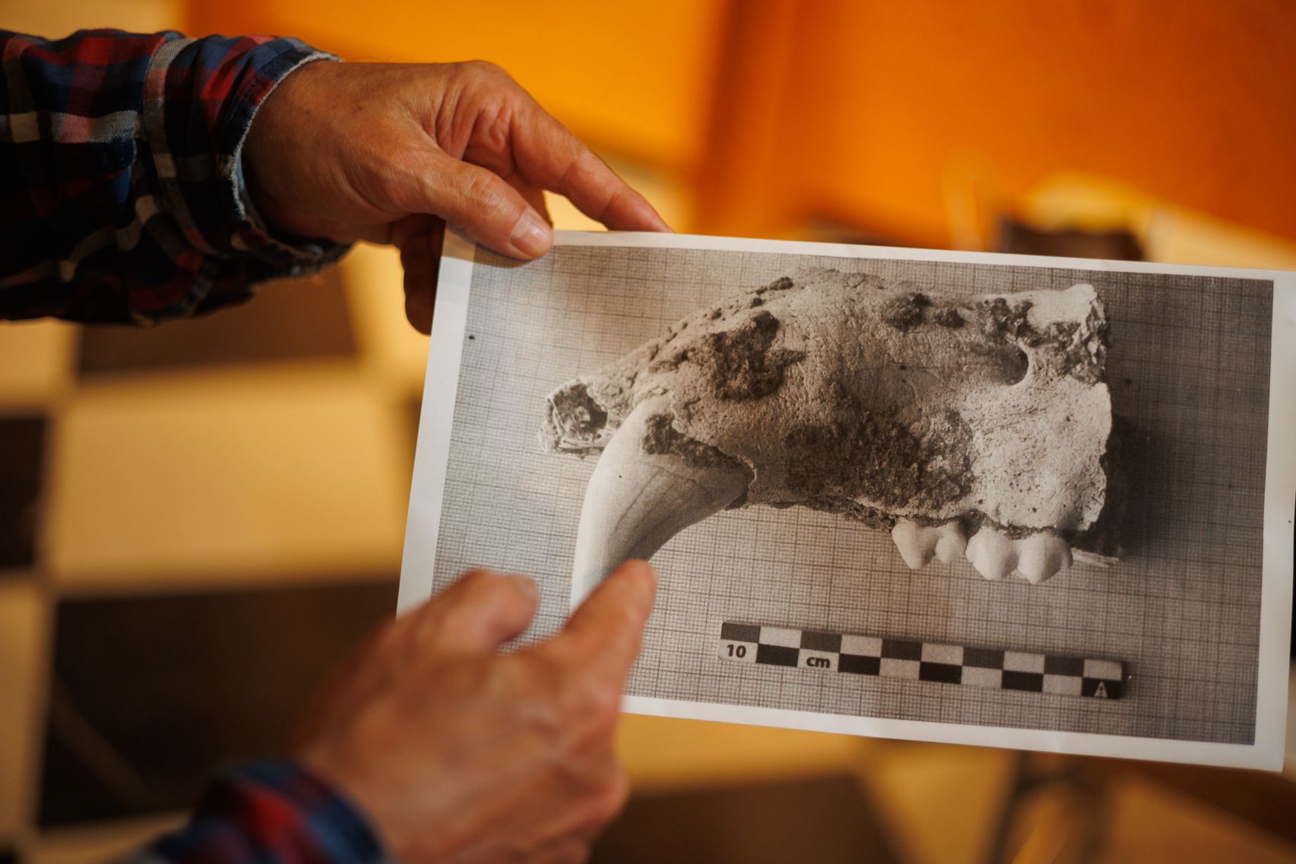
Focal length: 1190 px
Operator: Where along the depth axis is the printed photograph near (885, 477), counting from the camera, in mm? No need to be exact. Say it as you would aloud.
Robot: Four hundred sixteen millimetres.
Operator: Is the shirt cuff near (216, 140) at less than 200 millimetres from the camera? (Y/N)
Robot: N.
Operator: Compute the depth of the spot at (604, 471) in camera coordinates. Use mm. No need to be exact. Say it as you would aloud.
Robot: Four hundred twenty-two millimetres.
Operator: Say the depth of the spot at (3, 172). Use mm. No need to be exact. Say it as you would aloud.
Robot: Four hundred thirty-four millimetres.
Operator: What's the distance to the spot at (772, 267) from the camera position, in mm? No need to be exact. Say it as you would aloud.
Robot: Four hundred thirty-four millimetres.
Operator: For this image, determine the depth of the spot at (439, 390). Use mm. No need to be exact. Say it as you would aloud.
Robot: Four hundred thirty millimetres.
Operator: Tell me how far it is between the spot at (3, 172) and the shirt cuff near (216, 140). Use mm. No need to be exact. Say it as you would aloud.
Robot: Eighty-two millimetres.
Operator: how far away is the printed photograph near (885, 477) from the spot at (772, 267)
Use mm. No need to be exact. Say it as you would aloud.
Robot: Eighty-seven millimetres.
